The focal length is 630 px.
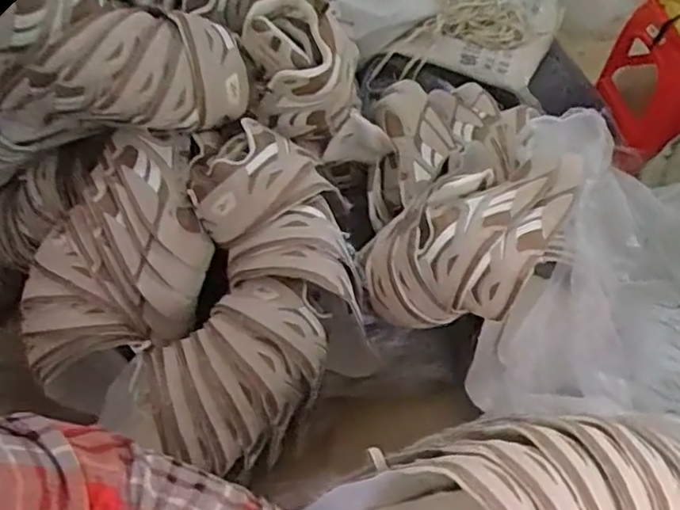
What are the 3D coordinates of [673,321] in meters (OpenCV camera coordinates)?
(0.426, 0.085, 0.809)

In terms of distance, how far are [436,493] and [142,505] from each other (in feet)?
0.806

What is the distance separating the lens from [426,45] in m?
1.242

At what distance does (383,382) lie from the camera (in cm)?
91.1

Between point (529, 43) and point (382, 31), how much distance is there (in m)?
0.291

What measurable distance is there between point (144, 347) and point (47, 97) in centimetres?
33.2

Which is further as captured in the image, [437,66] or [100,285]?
[437,66]

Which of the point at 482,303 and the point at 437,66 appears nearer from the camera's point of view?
the point at 482,303

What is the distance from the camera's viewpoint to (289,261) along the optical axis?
76.6cm

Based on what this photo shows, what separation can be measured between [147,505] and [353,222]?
0.673 meters

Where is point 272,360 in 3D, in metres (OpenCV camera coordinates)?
(-0.081, 0.126, 0.753)

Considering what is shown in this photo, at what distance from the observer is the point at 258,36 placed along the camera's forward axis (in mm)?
782

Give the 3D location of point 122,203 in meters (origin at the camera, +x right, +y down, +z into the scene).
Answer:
(-0.275, -0.066, 0.801)

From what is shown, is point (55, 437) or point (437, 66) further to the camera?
point (437, 66)

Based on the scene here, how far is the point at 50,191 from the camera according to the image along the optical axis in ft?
3.058

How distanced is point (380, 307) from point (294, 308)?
0.480 ft

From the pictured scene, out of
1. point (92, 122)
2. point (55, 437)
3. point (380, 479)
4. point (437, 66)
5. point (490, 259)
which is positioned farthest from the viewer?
point (437, 66)

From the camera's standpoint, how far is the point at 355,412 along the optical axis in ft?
2.977

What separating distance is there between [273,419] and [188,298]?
7.67 inches

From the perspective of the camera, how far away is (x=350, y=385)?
90.3cm

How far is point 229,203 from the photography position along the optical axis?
749 millimetres

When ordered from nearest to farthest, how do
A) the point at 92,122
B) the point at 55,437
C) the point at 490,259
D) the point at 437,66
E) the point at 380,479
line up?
the point at 55,437 → the point at 380,479 → the point at 490,259 → the point at 92,122 → the point at 437,66

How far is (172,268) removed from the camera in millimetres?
798
